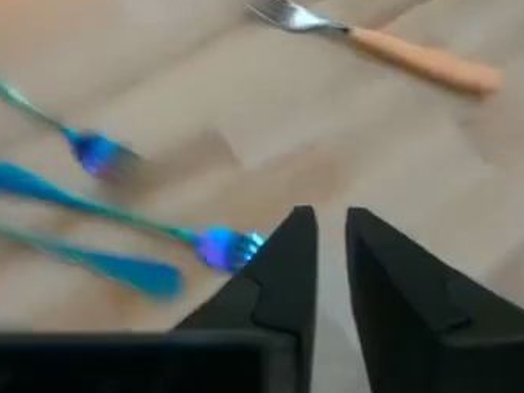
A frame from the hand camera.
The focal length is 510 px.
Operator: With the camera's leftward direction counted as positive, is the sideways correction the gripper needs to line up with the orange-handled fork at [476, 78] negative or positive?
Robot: negative
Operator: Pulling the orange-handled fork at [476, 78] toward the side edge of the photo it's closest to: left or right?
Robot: right
